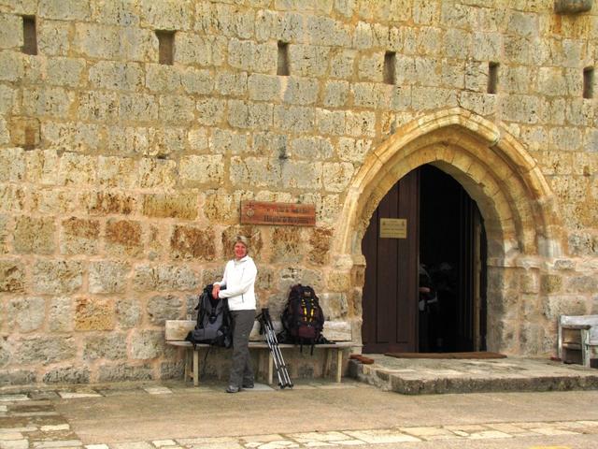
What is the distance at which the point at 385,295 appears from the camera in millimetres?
10438

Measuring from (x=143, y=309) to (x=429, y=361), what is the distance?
10.2ft

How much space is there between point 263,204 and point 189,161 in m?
0.82

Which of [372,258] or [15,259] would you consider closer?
[15,259]

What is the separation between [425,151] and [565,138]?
1565mm

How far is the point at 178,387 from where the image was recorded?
8414 mm

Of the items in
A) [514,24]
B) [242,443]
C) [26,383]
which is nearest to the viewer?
[242,443]

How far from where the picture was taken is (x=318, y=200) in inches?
365

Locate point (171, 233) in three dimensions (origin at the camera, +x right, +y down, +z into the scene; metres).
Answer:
(-1.18, 0.08, 8.73)

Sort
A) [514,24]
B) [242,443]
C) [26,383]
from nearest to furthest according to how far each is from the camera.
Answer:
1. [242,443]
2. [26,383]
3. [514,24]

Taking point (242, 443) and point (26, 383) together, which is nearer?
point (242, 443)

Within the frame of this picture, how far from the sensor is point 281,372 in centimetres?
861

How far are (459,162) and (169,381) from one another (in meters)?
3.96

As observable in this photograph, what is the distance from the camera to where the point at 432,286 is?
12.1 metres

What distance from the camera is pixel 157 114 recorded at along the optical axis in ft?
28.5

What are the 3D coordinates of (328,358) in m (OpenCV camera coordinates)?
(0.29, 1.32, 9.30)

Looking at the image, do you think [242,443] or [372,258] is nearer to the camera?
[242,443]

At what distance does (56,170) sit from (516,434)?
447cm

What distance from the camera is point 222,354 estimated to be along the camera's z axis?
352 inches

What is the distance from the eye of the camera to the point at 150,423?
6.72 meters

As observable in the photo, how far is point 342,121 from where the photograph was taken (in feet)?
30.7

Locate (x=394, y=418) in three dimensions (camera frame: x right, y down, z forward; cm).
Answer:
(73, 147, 719)

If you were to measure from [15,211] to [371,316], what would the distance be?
13.4 feet
